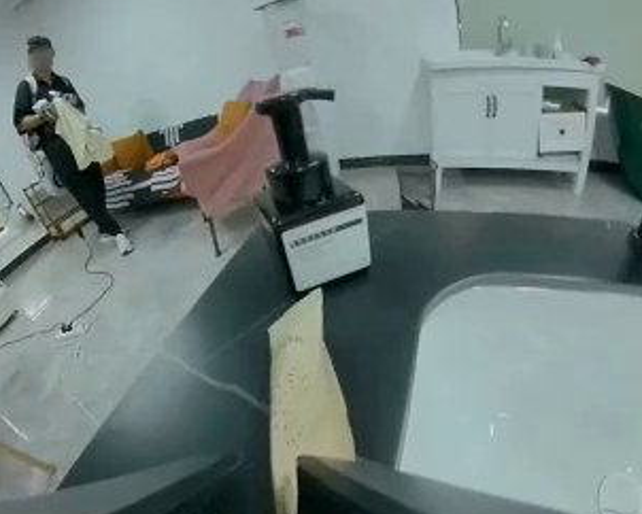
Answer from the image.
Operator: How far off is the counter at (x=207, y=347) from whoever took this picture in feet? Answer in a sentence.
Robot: The distance from the camera to the counter at (x=207, y=347) is 0.7 ft.
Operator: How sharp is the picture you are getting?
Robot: It is somewhat soft and low in detail, especially in the background.
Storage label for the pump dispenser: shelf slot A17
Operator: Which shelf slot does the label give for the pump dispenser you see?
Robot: The label gives shelf slot A17.
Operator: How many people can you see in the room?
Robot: I can see one person.
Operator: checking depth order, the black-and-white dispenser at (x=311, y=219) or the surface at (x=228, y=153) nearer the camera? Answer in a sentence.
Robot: For the black-and-white dispenser at (x=311, y=219) versus the surface at (x=228, y=153), closer to the camera is the black-and-white dispenser at (x=311, y=219).
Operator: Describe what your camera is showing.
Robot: My gripper is holding a pale yellow cloth over a dark counter with a pump dispenser and a white sink, while a person stands near a sofa in the background.
